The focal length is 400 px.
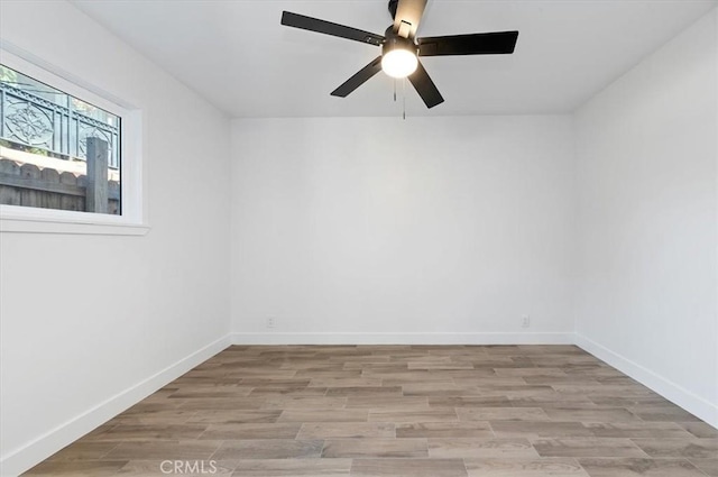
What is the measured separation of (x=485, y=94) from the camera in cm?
371

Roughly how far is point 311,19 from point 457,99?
2.24m

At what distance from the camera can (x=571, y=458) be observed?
2062 mm

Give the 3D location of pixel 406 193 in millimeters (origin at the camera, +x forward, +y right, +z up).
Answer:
(4395, 530, 499)

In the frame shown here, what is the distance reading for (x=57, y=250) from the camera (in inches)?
86.8

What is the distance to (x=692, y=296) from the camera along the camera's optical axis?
104 inches

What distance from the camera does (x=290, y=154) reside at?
14.7 ft

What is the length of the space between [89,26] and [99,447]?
251 centimetres

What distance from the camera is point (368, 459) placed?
2.08m

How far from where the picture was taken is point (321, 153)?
445 centimetres

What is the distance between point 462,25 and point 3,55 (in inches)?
99.2

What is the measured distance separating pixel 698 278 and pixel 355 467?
248 centimetres

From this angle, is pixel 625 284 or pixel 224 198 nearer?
pixel 625 284

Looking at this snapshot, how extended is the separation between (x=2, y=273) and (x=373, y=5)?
2.38 meters

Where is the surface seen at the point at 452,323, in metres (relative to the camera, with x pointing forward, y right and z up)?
(4.37, 1.04, -0.94)

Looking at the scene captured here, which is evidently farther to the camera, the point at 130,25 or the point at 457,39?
the point at 130,25

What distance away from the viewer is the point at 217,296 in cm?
416

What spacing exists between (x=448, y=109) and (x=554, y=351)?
2.72 m

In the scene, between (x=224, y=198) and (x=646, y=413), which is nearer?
(x=646, y=413)

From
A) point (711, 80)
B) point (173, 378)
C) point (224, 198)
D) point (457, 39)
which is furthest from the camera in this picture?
point (224, 198)

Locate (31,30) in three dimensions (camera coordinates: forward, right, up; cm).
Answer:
(206, -170, 108)

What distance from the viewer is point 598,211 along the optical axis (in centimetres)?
385

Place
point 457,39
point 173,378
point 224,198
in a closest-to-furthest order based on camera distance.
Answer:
point 457,39 → point 173,378 → point 224,198
